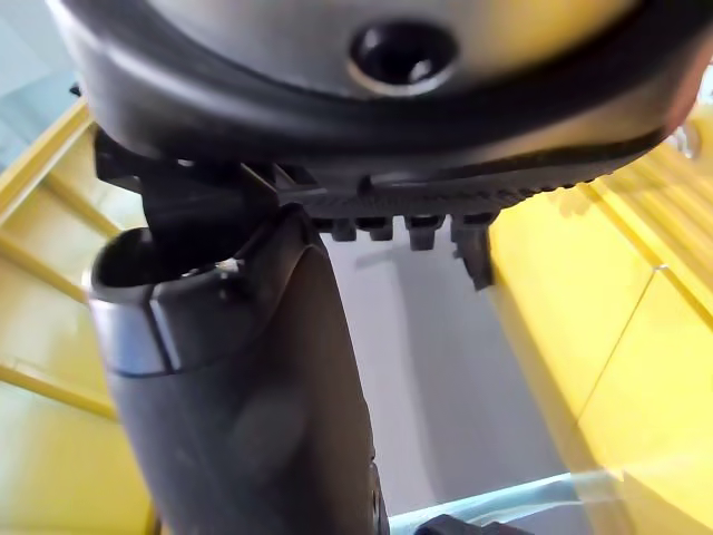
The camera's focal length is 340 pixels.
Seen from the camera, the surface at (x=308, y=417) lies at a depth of 6.9cm.
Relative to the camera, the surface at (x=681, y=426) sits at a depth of 13.7cm.
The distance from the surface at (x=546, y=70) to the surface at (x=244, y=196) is 5.8cm.
